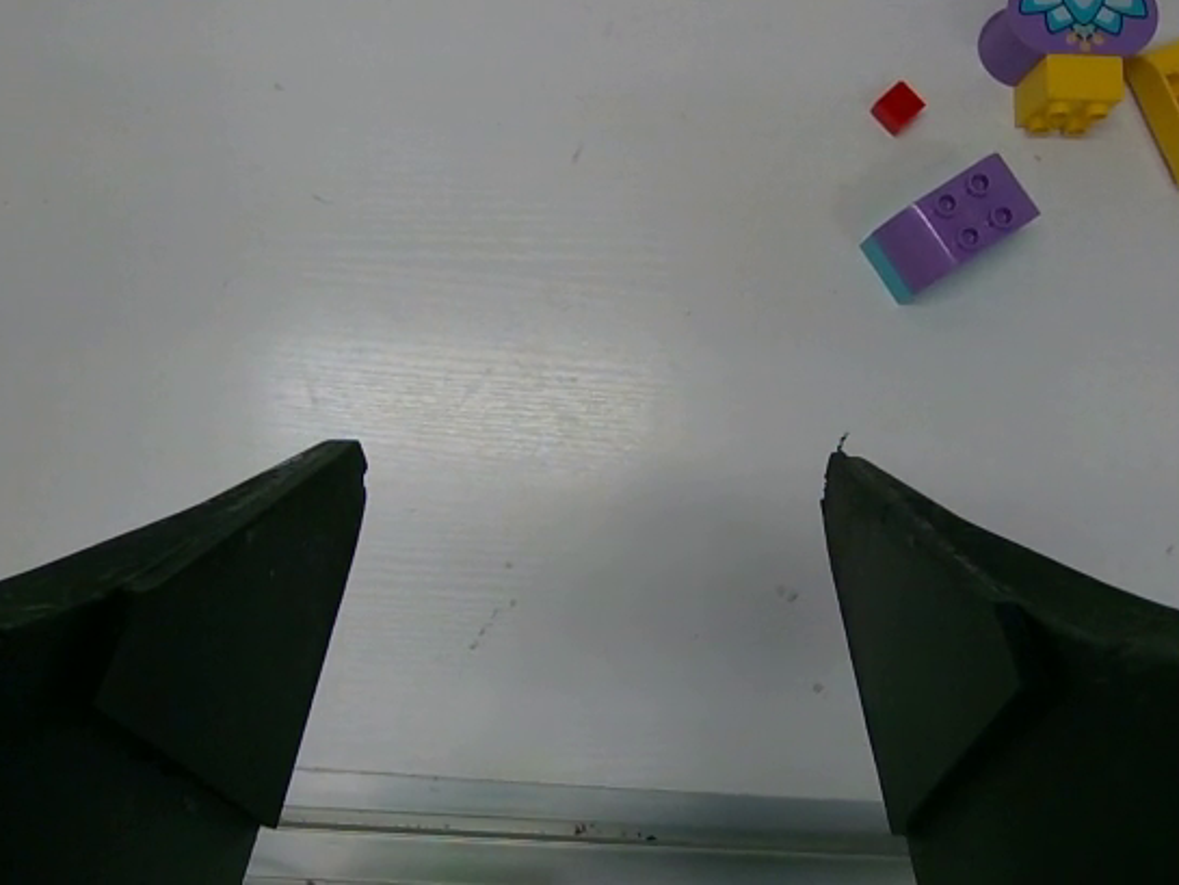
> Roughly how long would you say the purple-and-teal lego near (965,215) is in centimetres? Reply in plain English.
6.2 cm, roughly.
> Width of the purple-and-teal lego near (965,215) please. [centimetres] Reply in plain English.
My estimate is 3.1 cm.
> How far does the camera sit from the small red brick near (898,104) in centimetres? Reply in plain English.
The depth is 37.0 cm.
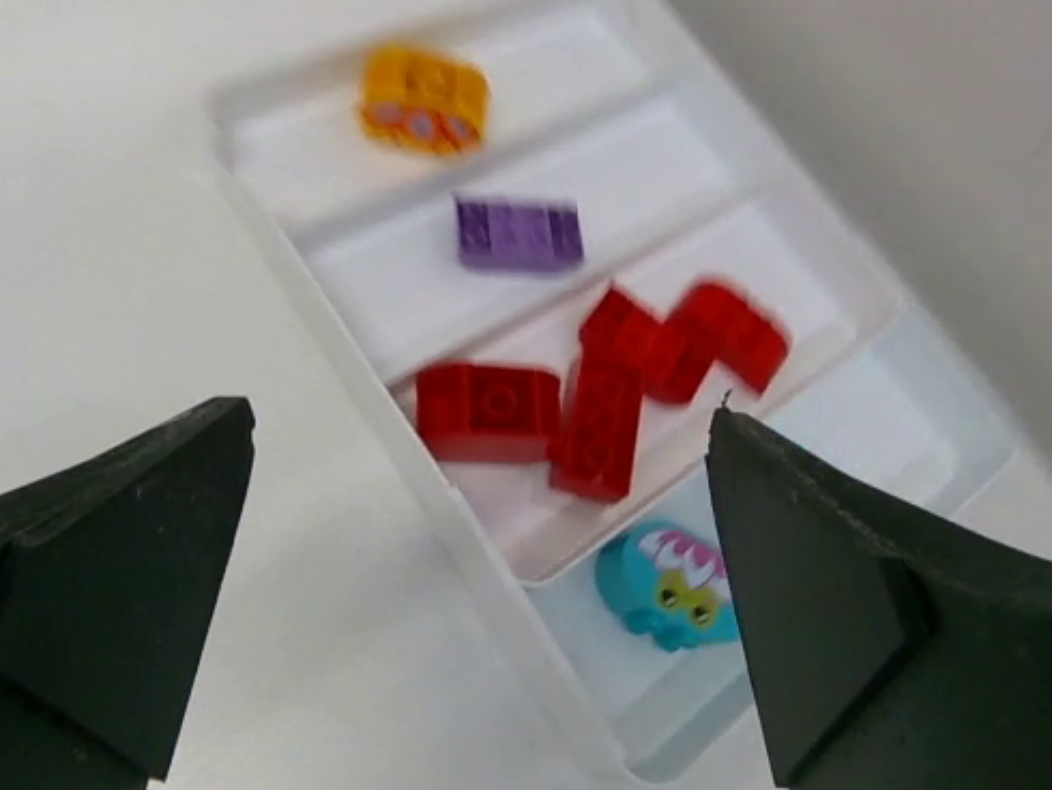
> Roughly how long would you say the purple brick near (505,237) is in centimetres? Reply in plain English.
6.0 cm, roughly.
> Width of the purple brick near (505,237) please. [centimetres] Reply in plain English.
My estimate is 3.3 cm.
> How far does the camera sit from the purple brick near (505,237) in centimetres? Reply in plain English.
The depth is 40.9 cm.
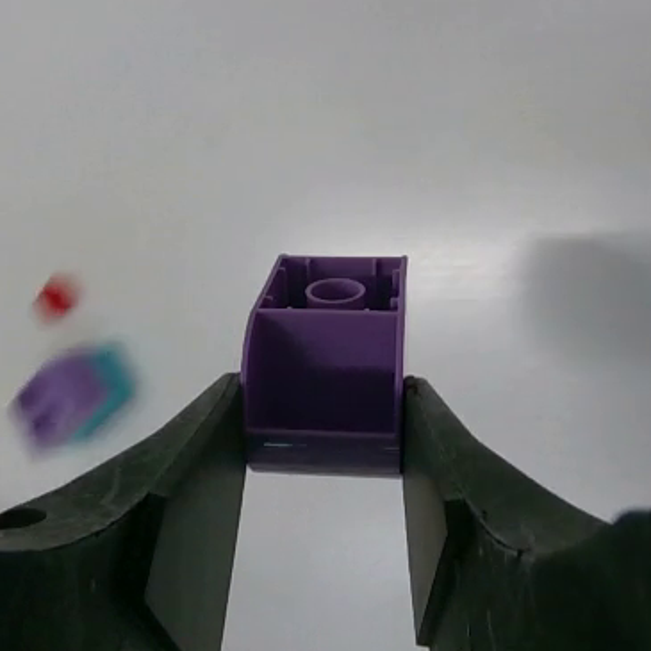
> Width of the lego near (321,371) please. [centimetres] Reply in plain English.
My estimate is 3.2 cm.
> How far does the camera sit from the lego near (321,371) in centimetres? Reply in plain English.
The depth is 14.2 cm.
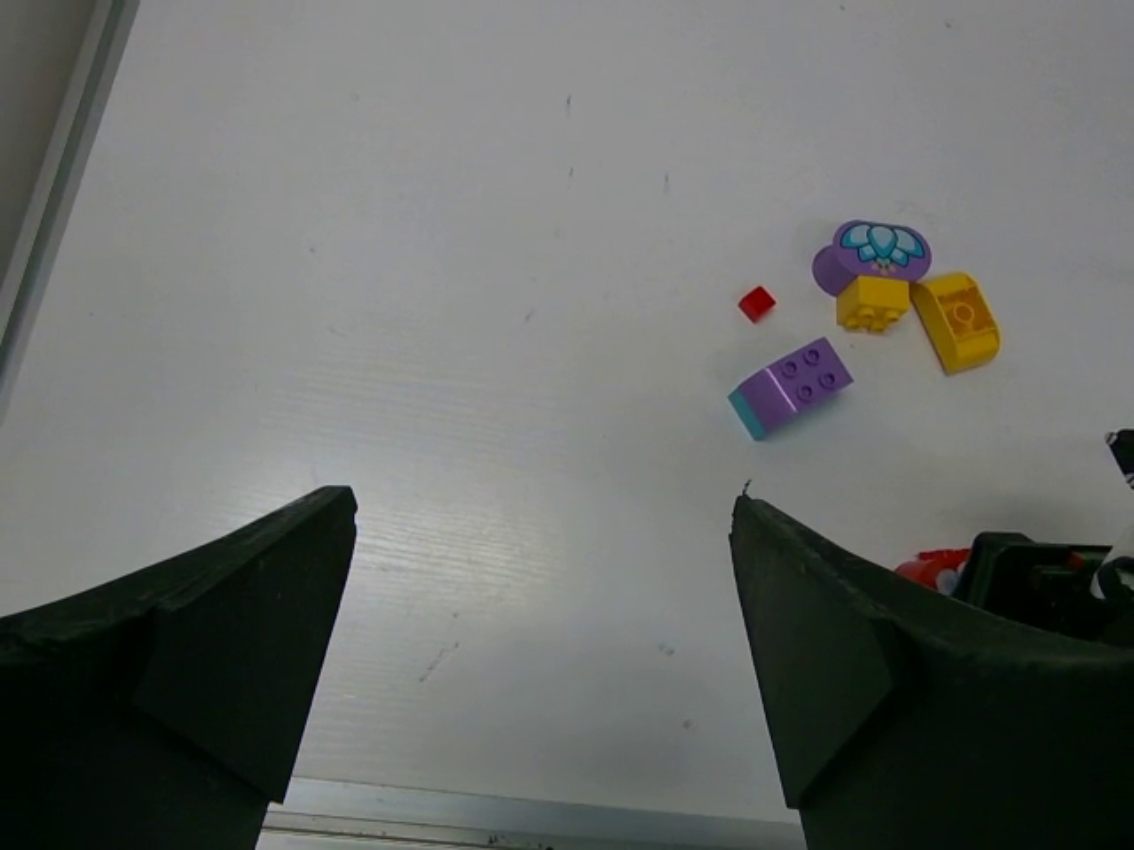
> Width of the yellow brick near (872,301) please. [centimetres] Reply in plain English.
My estimate is 4.1 cm.
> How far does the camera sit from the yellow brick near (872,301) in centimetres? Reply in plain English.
The depth is 41.5 cm.
